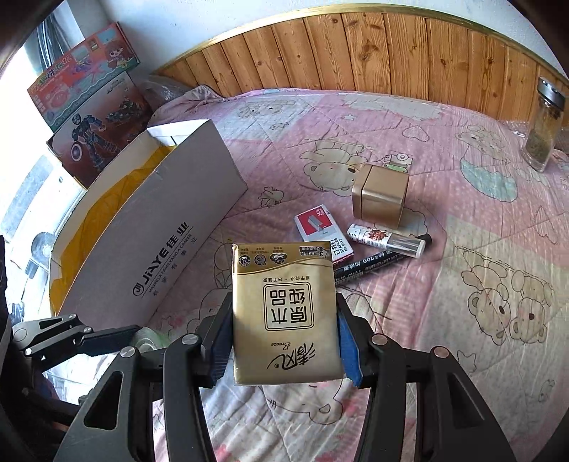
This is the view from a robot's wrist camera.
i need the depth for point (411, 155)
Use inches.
It's about 10.4in away.
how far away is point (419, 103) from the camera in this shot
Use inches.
13.3in or so.
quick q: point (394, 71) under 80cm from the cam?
yes
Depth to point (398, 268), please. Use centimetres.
19.1cm or so.
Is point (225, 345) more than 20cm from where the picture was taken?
no
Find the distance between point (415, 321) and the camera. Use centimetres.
15.9cm, roughly.
